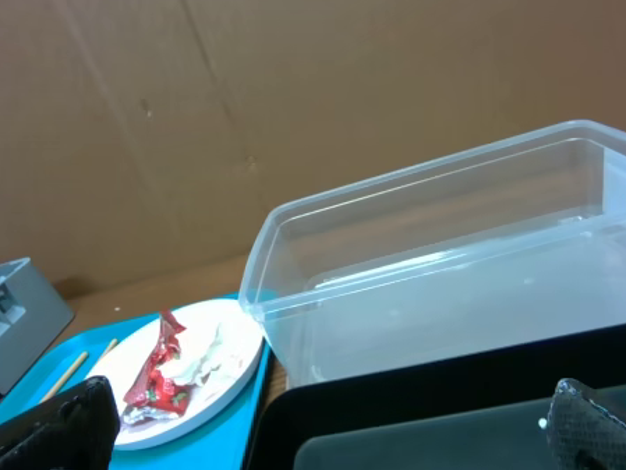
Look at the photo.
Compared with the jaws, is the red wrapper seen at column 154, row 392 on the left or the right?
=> Left.
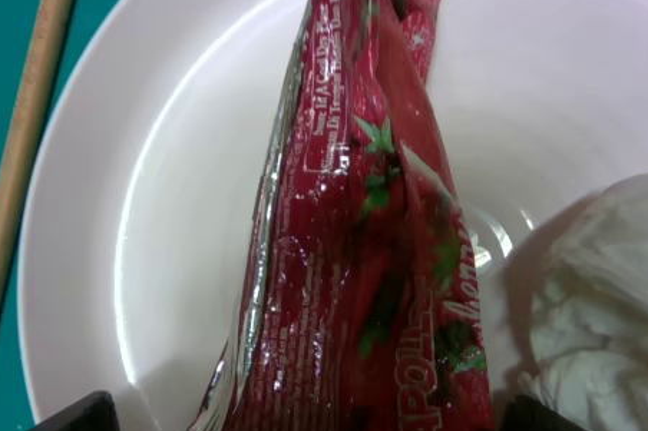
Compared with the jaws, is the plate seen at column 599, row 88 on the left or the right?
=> Right.
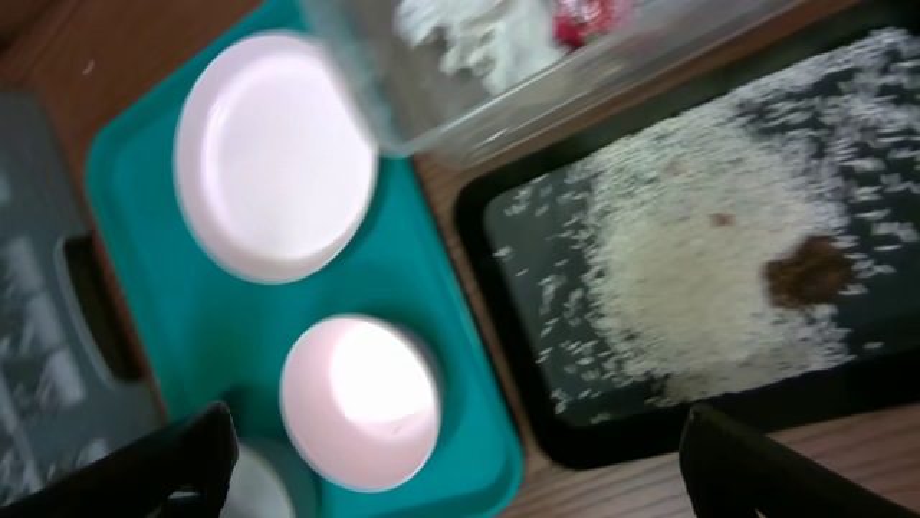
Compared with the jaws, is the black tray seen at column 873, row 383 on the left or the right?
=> Right.
